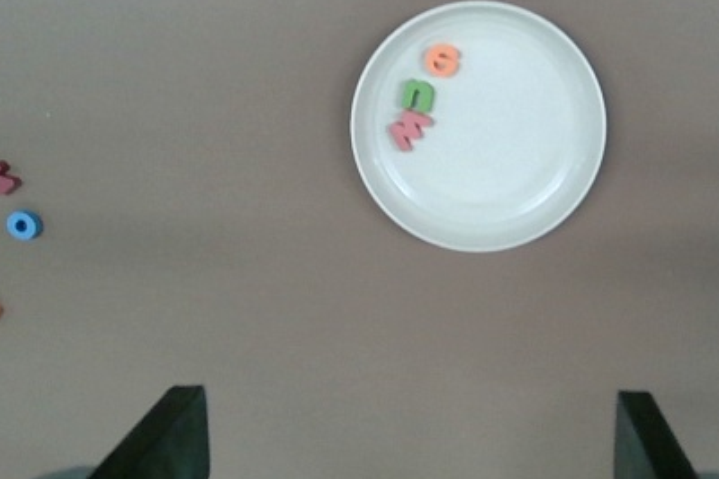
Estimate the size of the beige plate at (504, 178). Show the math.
Actual size: about 20.0 cm
Edges: (350, 126), (606, 126)
Size in the image = 606 - 350 = 256 px
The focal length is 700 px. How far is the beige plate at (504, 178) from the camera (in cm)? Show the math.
Depth = focal length * actual size / size in the image = 700 * 20.0 / 256 = 54.7 cm
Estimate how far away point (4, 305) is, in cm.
62.0
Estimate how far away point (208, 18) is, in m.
0.552
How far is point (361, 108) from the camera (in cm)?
54.2
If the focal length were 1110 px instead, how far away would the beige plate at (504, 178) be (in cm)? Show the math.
Depth = focal length * actual size / size in the image = 1110 * 20.0 / 256 = 86.7 cm
